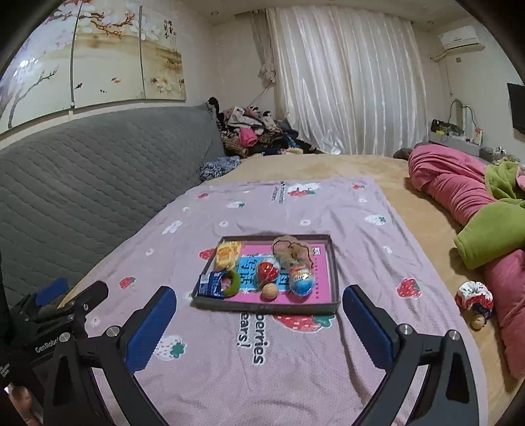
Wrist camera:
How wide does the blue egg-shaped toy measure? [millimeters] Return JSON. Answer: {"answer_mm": 52}
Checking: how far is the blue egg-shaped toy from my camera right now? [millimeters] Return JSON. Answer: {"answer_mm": 379}
